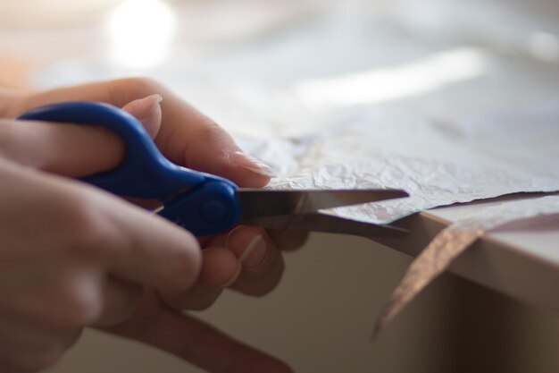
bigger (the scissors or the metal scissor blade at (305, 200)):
the scissors
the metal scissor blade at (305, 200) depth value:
12.8 inches
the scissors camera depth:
12.8 inches
